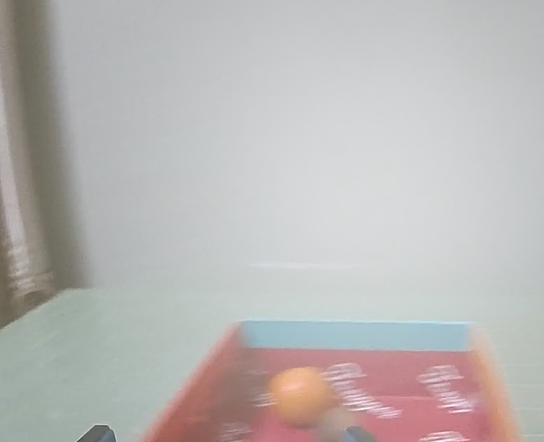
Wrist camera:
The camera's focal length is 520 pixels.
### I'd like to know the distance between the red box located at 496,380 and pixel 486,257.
34.4 cm.

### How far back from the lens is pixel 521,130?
53.3 cm.

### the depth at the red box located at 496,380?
24.9 cm.

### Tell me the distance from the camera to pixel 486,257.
56.6 cm.

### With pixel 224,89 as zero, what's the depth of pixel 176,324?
-10.8 cm.

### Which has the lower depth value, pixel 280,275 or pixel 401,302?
Pixel 401,302.

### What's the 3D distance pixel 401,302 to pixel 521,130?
23.7 cm.

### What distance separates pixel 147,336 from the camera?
49.6 cm.

